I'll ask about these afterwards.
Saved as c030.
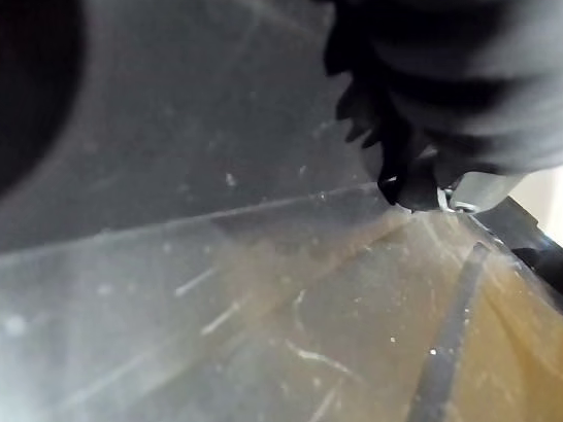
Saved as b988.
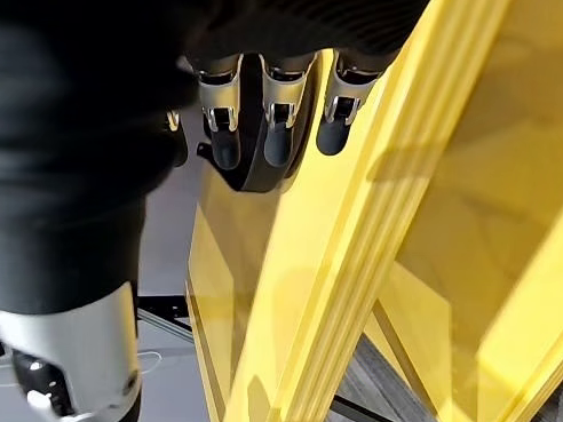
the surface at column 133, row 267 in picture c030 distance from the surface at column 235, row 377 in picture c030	3.0 centimeters
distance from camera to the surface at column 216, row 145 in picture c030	7.4 centimeters
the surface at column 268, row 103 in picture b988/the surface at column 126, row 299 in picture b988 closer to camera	The surface at column 126, row 299 in picture b988
